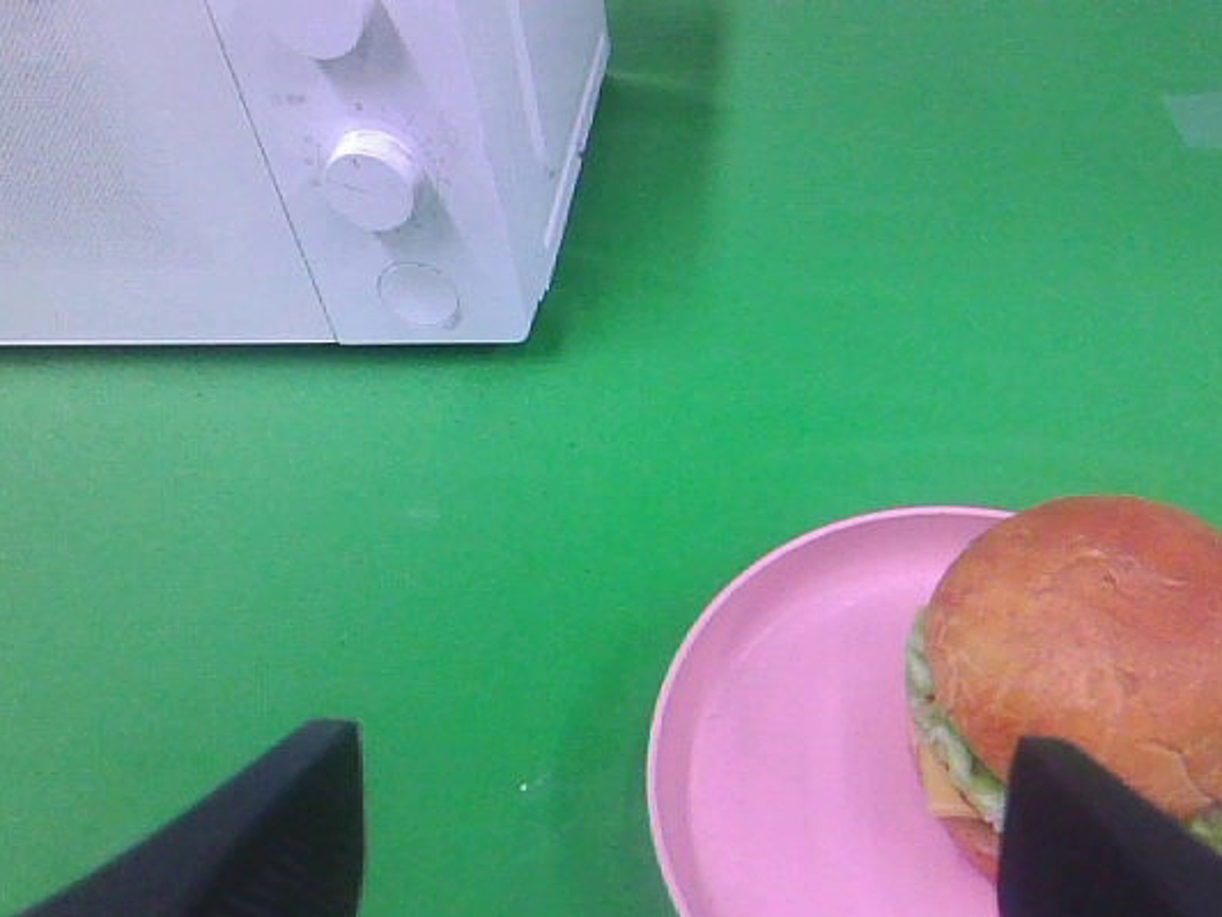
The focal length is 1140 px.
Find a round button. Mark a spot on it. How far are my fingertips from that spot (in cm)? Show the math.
Where the fingertips would meet: at (696, 808), depth ~ 12.0 cm
Round button: at (368, 178), depth ~ 45.5 cm
Ahead = object depth - fingertip depth = 45.5 - 12.0 = 33.5 cm
Right of the fingertips ~ -12.8 cm
Down from the fingertips ~ -16.2 cm
Total distance = sqrt(ahead**2 + right**2 + down**2) = sqrt(33.5**2 + (-12.8)**2 + (-16.2)**2) = 39.4 cm
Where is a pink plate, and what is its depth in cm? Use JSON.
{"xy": [828, 902], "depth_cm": 35.3}
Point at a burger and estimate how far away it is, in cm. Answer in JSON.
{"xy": [1103, 621], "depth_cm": 29.9}
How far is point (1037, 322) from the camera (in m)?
0.532
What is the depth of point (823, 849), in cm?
36.4
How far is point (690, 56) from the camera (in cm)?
72.4
